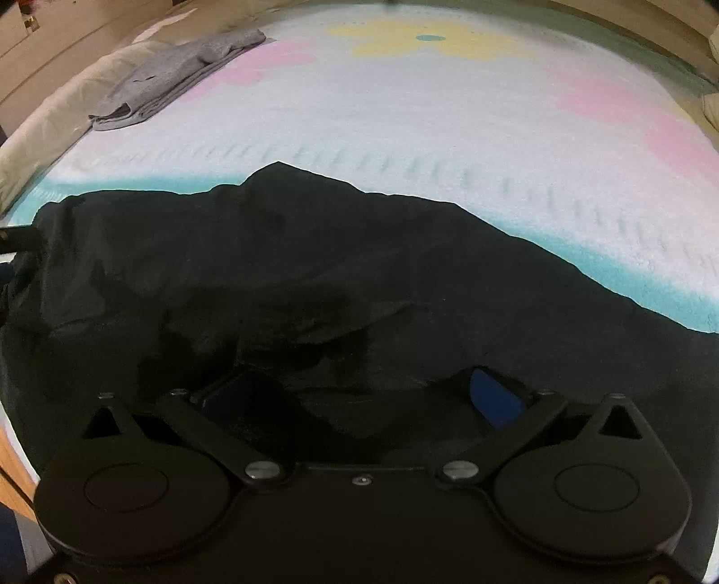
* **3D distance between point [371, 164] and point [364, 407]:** 180 mm
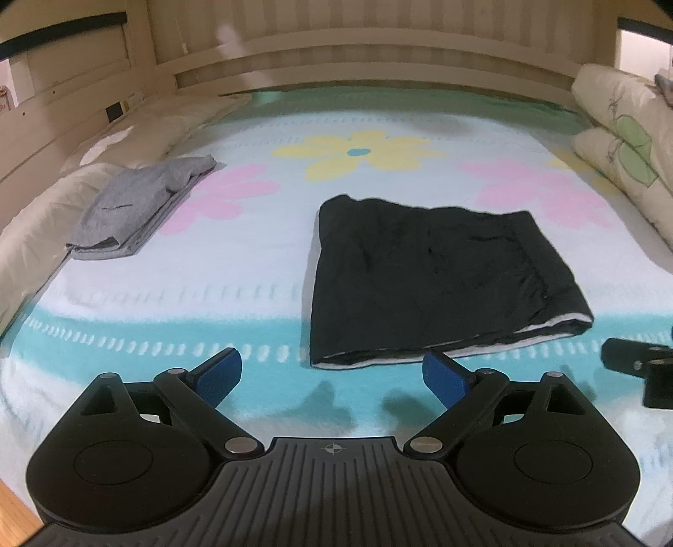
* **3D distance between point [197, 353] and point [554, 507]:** 314 mm
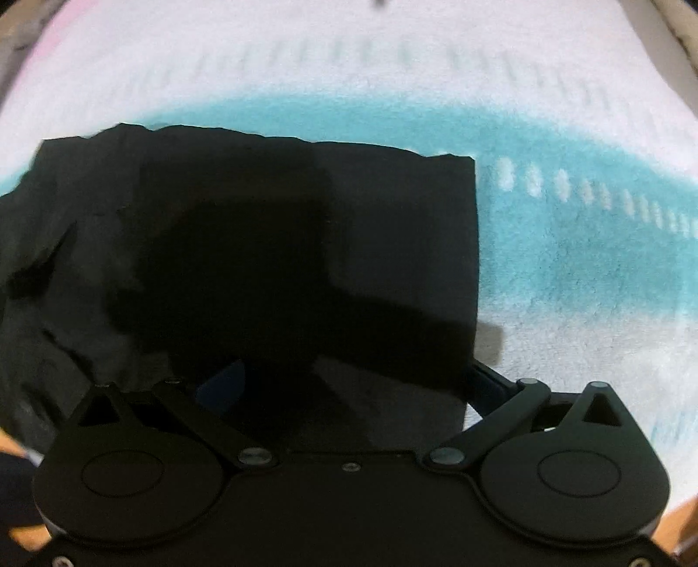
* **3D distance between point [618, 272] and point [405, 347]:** 137 mm
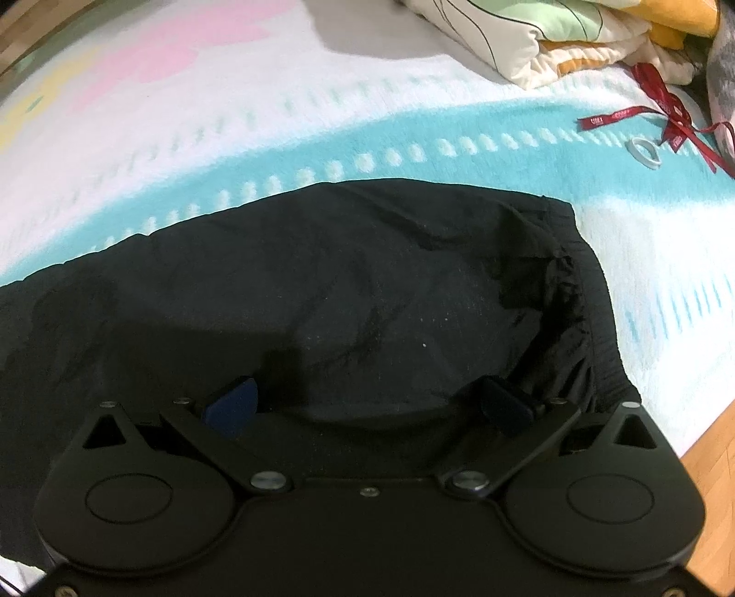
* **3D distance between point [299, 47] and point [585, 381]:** 316 mm
